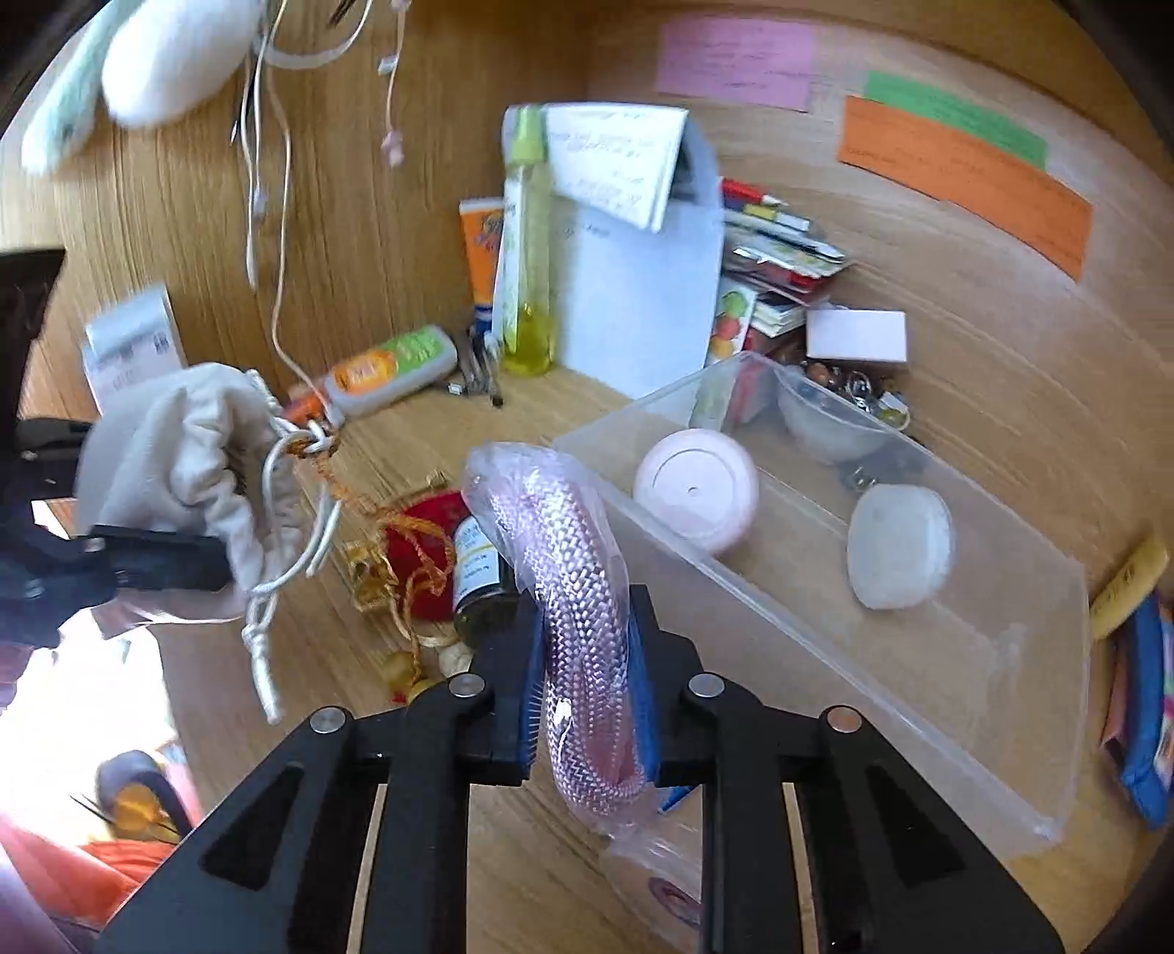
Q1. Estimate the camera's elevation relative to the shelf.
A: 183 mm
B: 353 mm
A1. A

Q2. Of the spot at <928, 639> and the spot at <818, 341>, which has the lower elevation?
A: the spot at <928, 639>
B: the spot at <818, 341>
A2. A

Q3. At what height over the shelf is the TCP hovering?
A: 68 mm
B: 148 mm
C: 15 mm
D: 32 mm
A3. A

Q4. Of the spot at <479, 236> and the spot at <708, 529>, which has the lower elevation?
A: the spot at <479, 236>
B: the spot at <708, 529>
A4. B

